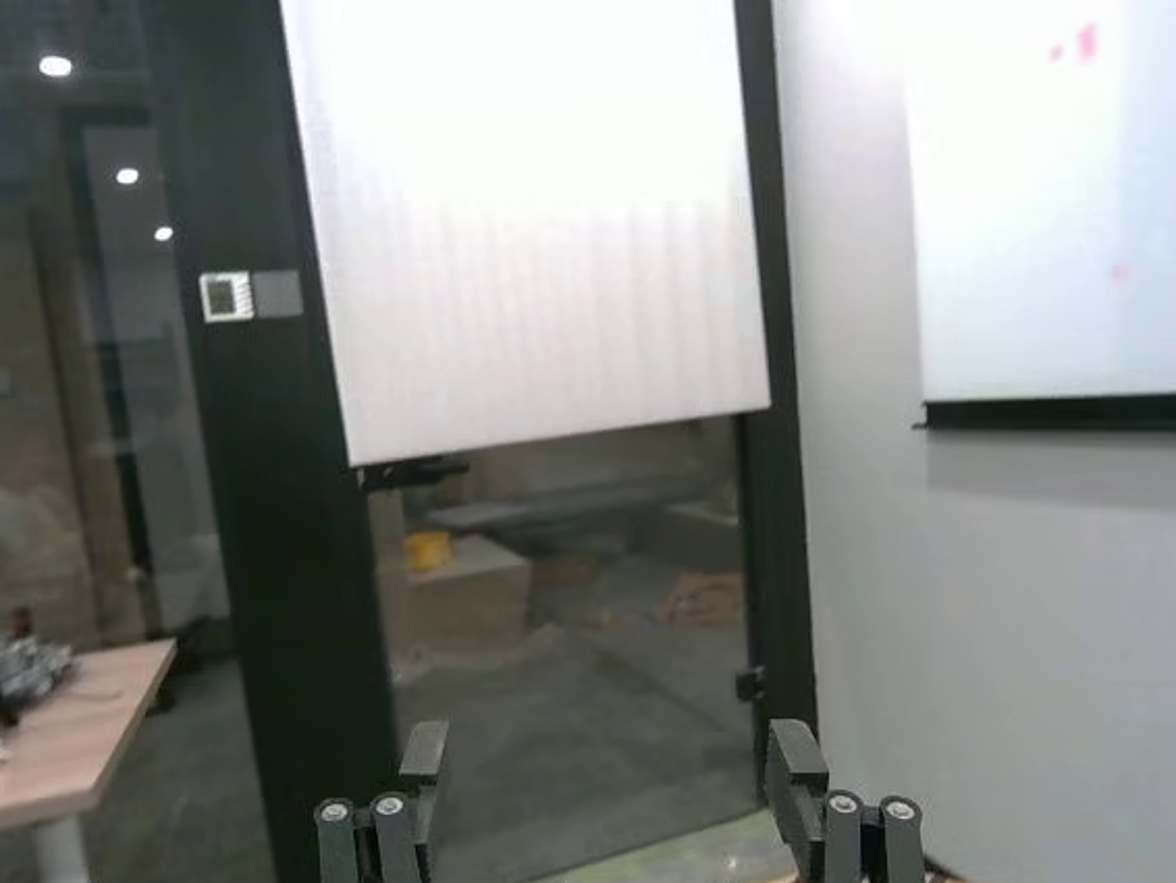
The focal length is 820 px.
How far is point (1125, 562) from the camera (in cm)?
124.3
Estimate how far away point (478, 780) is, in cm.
184.0
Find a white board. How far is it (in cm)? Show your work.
Pixel: (530, 171)
Endpoints: (317, 233), (747, 173)
Span in pixels = sqrt((747 - 317)^2 + (233 - 173)^2) = 434 px
True span ≈ 95.9 cm
Distance = focal length * true span / span in pixels = 820 * 95.9 / 434 = 181.2 cm
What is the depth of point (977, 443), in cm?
147.6
